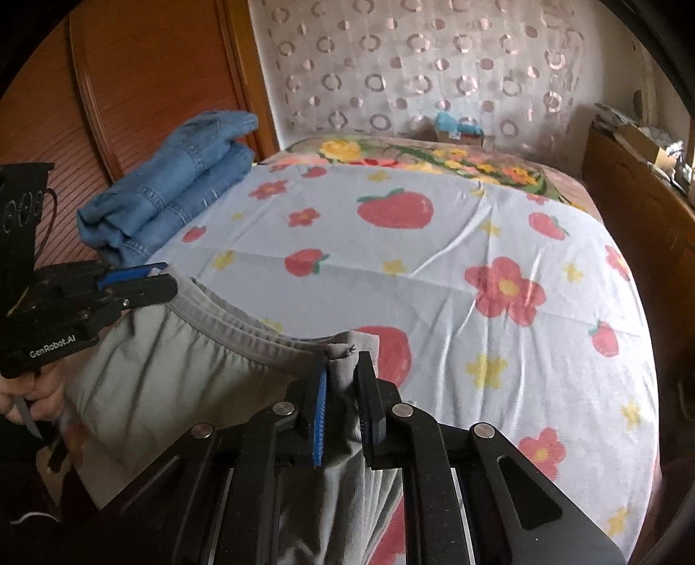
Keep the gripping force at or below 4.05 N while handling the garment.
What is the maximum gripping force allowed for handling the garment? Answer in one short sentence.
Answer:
The maximum gripping force allowed is 4.05 N.
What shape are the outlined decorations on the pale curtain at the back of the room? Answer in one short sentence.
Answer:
They are round rings.
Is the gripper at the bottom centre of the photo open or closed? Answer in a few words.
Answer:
Nearly closed, pinching fabric
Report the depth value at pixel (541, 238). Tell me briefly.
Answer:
Roughly 20.4 centimetres.
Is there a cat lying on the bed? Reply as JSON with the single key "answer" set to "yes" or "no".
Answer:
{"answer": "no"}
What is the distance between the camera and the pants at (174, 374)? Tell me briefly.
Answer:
Maybe 14.3 centimetres.
